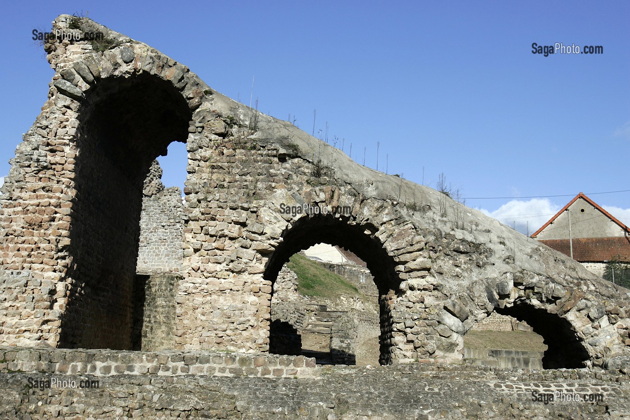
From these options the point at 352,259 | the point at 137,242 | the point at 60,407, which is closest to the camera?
the point at 60,407

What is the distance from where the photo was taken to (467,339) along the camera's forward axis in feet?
68.4

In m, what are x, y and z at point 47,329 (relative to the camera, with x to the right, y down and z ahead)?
(-4.13, 1.85, 8.90)

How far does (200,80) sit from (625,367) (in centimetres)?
837

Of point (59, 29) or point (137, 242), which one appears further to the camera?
point (137, 242)

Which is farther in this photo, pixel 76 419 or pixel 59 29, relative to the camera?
pixel 59 29

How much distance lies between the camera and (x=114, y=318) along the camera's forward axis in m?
11.7

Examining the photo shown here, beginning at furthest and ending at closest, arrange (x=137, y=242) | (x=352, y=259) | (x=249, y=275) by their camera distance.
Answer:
(x=352, y=259)
(x=137, y=242)
(x=249, y=275)

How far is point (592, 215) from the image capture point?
104 ft

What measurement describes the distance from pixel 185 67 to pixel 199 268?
349 cm

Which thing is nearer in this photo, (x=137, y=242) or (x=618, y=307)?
(x=618, y=307)

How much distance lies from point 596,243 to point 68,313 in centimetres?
2901

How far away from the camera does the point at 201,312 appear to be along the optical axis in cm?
898

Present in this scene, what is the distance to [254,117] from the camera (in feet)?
33.4

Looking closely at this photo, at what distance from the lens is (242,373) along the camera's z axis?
7863 mm

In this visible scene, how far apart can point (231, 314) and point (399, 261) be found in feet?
9.60

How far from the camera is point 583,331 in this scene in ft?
31.7

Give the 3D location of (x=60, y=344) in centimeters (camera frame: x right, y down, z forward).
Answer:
(-400, 212, 908)

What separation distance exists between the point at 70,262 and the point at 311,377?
445cm

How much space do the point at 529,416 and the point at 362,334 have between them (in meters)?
13.0

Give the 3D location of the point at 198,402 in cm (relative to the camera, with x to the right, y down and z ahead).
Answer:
(-151, 249, 745)

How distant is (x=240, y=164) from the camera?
386 inches

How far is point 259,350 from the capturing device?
891 centimetres
